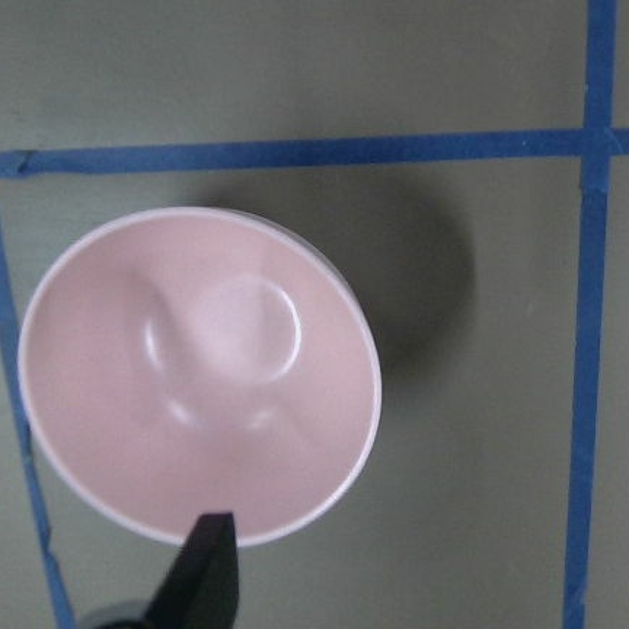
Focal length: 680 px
Operator question: how far should I jog the arm left/right and up/down to center on the bowl at (201, 367)?
Options: left by 8.7 centimeters and up by 1.2 centimeters | right by 8.7 centimeters and up by 1.2 centimeters

left by 8.7 centimeters and up by 1.2 centimeters

I need the approach-axis distance from the fingertips to the bowl at (201, 367).
Options: 6.2 centimeters | 11.2 centimeters

11.2 centimeters

